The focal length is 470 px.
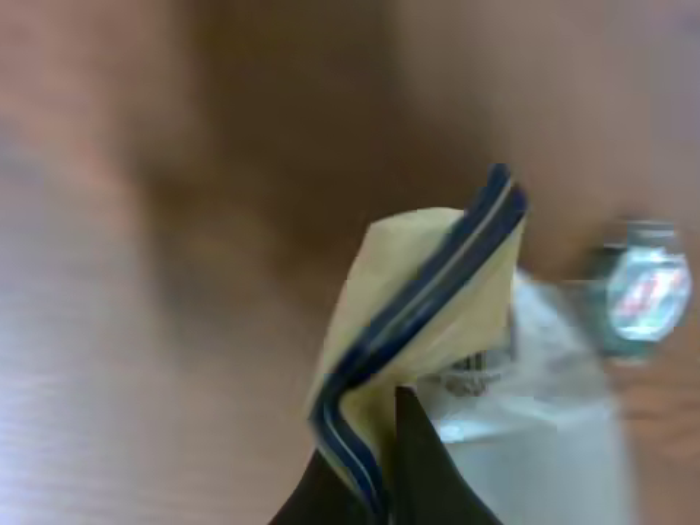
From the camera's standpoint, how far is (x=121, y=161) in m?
0.156

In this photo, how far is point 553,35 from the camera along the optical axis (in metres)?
0.256

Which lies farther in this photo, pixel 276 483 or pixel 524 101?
pixel 524 101

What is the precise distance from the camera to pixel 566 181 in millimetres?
273

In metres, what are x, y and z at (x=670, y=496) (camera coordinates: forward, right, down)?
(0.383, 0.268, 0.196)

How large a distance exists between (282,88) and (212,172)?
0.141 feet

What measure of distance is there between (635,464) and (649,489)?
38mm

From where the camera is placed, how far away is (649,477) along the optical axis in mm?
362

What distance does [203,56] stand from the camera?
0.543ft

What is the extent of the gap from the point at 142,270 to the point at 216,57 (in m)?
0.079

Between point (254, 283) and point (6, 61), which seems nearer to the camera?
point (6, 61)

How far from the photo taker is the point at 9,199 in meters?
0.142

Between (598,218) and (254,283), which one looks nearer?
(254,283)

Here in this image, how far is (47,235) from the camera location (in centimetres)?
14.8

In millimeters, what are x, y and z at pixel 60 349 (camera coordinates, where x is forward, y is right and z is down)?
(152, -92, 28)

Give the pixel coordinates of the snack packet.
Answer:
(414, 312)

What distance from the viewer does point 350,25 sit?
193 mm

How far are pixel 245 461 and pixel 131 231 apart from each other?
99 millimetres
